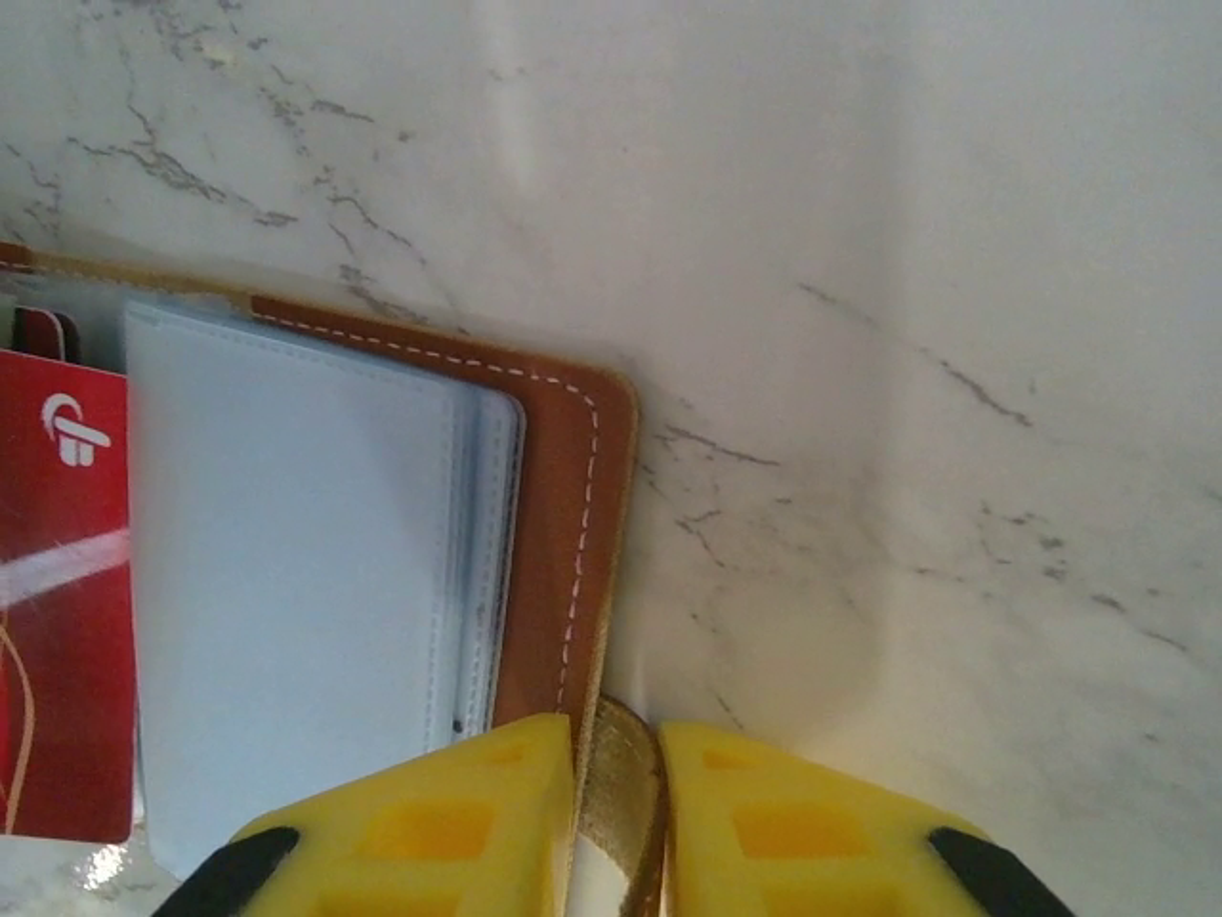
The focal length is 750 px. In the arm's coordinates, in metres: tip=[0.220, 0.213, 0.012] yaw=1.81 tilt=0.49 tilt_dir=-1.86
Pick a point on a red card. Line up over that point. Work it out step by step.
Red card: at (65, 591)
Where the gripper would land: (615, 754)
Offset right in the picture ≈ -0.089 m
Offset up in the picture ≈ 0.012 m
Picture right, in the arm's axes = (cos(yaw), sin(yaw)) = (cos(1.81), sin(1.81)) = (-0.237, 0.972)
Picture up, in the arm's axes = (-sin(yaw), cos(yaw)) = (-0.972, -0.237)
Move = offset right * picture right + offset up * picture up = -0.089 * (-0.237, 0.972) + 0.012 * (-0.972, -0.237) = (0.009, -0.089) m
Goal = tip + move = (0.220, 0.213) + (0.009, -0.089) = (0.229, 0.124) m
Distance to move = sqrt(0.009^2 + (-0.089)^2) = 0.089 m
Lined up before the move (within 0.02 m)? 0.089 >= 0.02, so no
